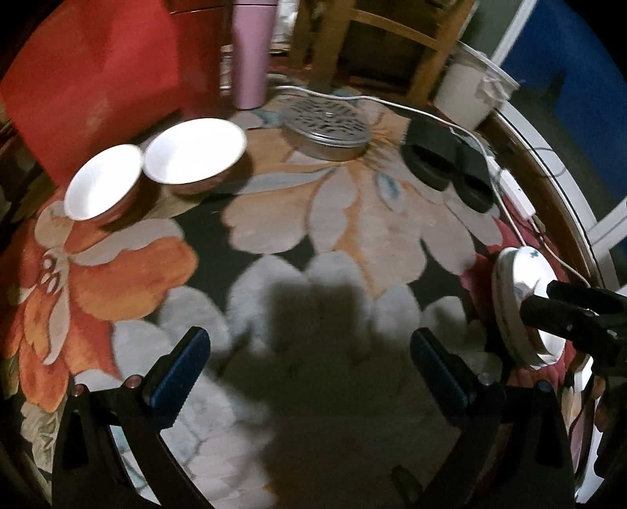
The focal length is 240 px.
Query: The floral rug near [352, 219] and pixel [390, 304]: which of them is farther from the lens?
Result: the floral rug near [352, 219]
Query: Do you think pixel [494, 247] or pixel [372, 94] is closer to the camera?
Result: pixel [494, 247]
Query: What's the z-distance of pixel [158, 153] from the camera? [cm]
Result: ~21.5 cm
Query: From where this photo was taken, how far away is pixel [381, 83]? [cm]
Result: ~53.6 cm
